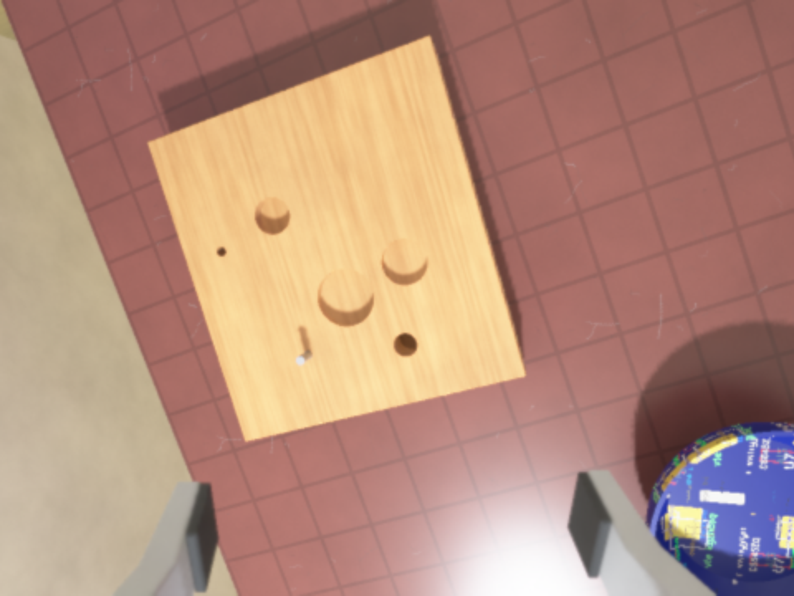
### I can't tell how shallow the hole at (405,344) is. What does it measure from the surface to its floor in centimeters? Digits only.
2.0

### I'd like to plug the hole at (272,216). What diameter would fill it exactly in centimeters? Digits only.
2.0

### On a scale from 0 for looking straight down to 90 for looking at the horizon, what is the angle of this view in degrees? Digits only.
13

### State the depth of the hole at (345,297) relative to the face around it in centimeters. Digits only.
0.7

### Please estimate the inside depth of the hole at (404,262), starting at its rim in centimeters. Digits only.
0.5

